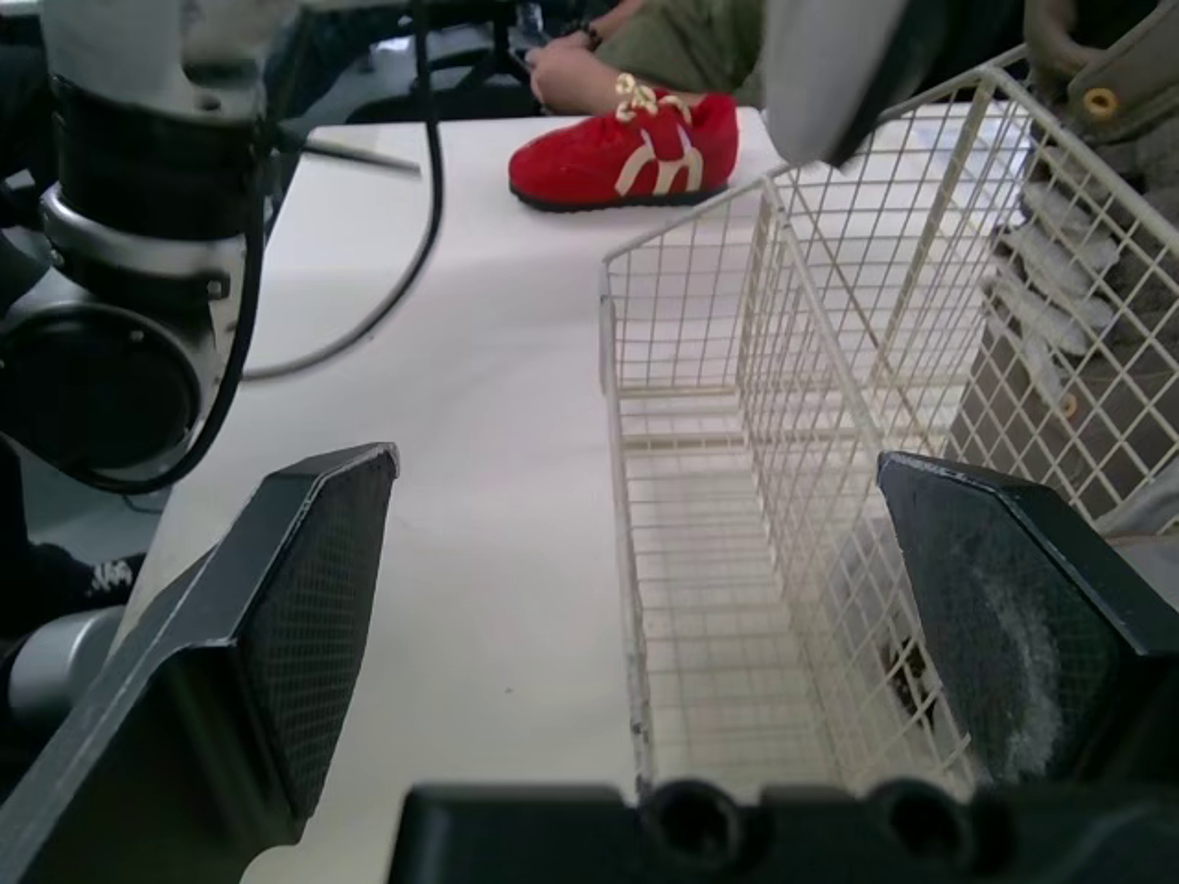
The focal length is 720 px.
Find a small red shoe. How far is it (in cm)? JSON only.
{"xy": [660, 151], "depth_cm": 49.8}
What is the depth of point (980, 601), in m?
0.077
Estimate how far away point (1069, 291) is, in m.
0.205
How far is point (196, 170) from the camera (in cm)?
22.4
